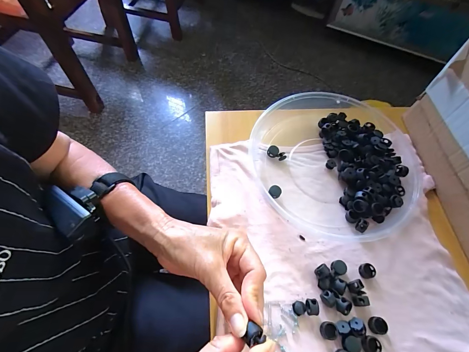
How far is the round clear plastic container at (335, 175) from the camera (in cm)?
35.7
